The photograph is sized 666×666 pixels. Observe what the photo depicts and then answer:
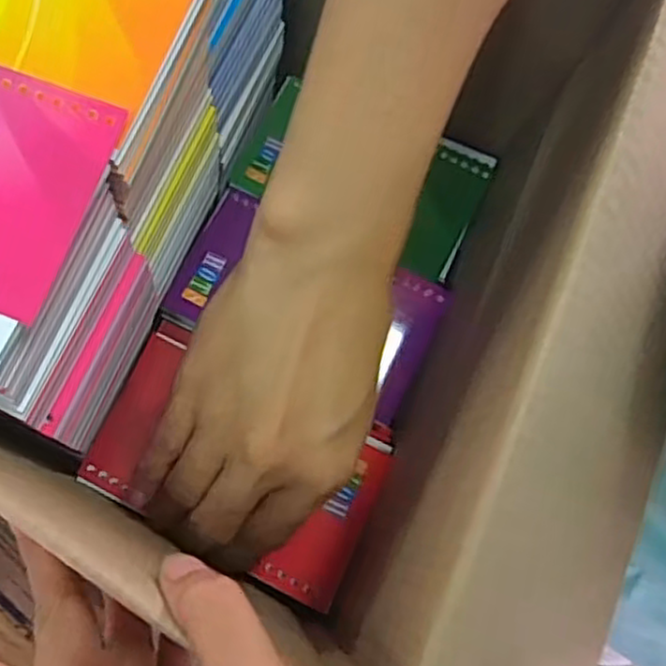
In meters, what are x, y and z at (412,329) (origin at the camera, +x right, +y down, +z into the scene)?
(0.035, -0.002, 0.389)

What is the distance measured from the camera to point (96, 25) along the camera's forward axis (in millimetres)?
239

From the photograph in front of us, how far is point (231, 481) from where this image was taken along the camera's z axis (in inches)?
10.36

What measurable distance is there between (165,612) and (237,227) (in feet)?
0.783

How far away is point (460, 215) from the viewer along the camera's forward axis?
0.429 meters

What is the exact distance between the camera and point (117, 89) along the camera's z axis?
233mm

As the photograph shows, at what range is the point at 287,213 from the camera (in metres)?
0.241

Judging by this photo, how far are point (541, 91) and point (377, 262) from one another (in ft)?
0.639

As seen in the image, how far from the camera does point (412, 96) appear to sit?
0.776ft

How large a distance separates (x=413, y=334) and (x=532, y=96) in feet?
0.445

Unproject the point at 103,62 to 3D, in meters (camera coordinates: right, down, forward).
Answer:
(-0.080, -0.093, 0.236)

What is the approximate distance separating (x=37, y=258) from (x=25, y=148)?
0.039m

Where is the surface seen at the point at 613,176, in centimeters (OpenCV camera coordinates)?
(8.2, -4.9, 25.0)

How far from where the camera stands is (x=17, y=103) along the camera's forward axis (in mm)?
222

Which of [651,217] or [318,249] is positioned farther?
[651,217]

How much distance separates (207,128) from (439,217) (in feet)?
0.513

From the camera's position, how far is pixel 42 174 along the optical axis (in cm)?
22.0

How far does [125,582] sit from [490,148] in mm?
330

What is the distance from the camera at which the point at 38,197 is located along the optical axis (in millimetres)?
219
